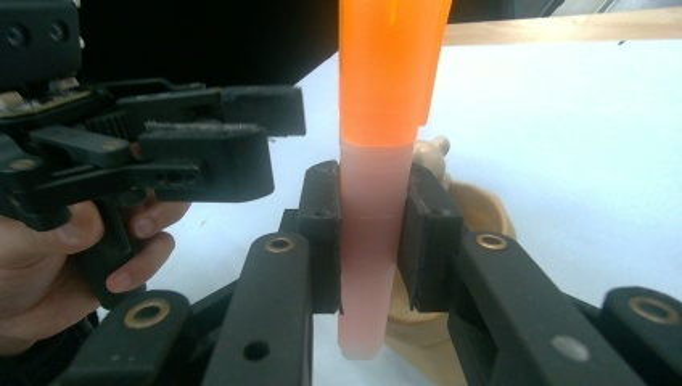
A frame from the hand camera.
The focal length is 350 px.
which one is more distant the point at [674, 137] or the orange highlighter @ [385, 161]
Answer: the point at [674, 137]
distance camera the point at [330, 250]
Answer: 0.079 meters
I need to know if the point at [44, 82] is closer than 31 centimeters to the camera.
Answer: yes
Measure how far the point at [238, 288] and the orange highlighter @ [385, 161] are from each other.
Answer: 0.041 meters
